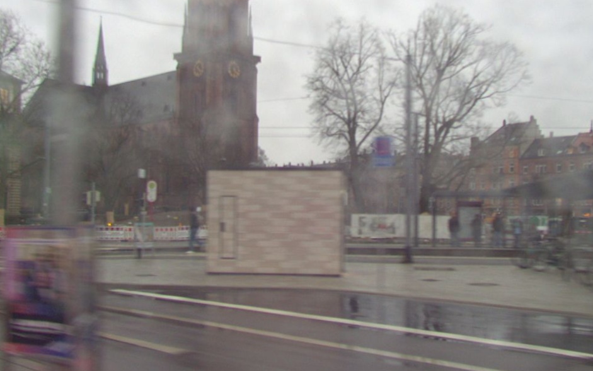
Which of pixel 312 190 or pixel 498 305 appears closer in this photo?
pixel 498 305

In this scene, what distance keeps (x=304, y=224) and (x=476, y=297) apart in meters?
5.50

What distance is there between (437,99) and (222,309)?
163 feet

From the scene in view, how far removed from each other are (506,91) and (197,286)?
47.2 meters

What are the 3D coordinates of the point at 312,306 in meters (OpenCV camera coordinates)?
(0.43, 3.13, 16.61)

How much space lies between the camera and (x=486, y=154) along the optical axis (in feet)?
193

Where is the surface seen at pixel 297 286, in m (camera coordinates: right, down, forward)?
(0.03, 2.62, 16.75)

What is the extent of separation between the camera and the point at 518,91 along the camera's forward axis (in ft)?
181

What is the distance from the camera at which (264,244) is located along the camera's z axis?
16.9 meters

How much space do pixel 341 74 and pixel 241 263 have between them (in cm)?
4440

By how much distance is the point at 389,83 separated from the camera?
210ft

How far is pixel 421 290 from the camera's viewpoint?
14.2 m

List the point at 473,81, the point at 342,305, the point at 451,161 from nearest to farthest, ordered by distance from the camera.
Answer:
the point at 342,305
the point at 451,161
the point at 473,81

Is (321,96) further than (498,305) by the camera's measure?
Yes

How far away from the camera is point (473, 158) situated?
58308mm

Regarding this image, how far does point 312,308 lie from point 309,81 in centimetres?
4782

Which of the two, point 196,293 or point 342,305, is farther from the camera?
point 342,305

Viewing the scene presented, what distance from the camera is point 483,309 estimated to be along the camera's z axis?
11.0 metres

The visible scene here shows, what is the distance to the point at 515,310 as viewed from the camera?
10.6m

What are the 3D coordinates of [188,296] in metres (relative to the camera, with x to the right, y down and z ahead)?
(-2.35, 2.36, 13.66)

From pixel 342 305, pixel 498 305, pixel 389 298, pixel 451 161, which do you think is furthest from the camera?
pixel 451 161

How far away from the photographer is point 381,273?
18829mm

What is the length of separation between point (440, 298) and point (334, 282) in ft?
15.2
